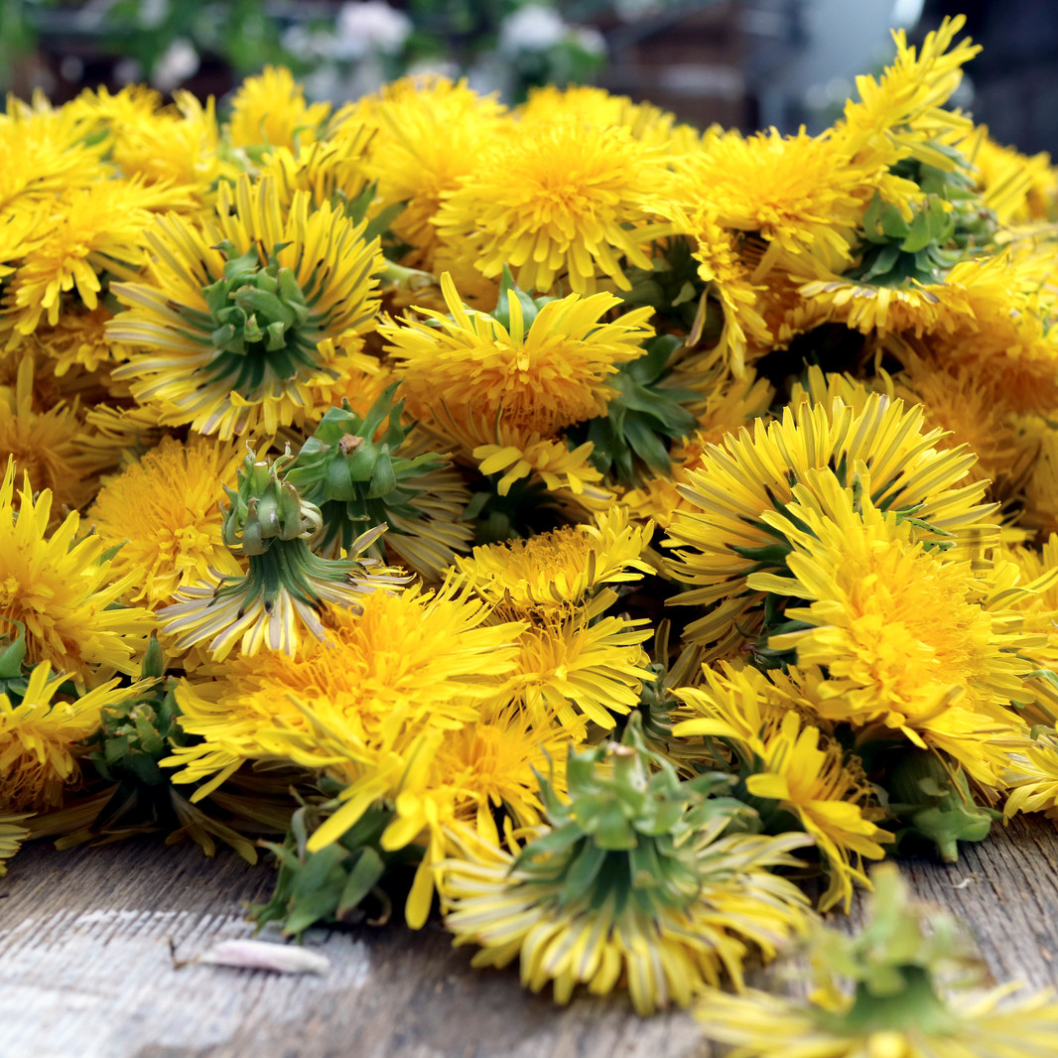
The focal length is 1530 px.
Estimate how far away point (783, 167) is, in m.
0.226
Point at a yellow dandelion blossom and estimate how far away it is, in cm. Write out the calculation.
Position in the image: (623, 886)
Edge pixels: (442, 886), (804, 896)
Size in pixels = sqrt((804 - 442)^2 + (896 - 886)^2) = 362 px
Physical size ≈ 4.0 cm
Distance from the camera = focal length * physical size / size in pixels = 1530 * 4.0 / 362 = 16.9 cm
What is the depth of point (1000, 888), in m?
0.193
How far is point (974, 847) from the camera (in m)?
0.203
